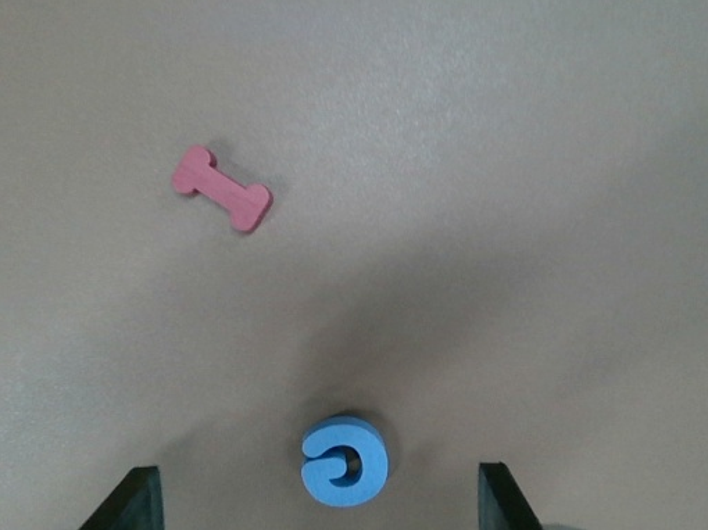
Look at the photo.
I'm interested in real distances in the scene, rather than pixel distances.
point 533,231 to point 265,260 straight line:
0.094 metres
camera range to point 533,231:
0.187 metres
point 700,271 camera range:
0.188 metres
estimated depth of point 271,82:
0.184 metres
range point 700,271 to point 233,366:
0.169 metres
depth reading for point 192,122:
0.185 metres
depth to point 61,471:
0.198 metres
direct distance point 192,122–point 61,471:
0.137 metres
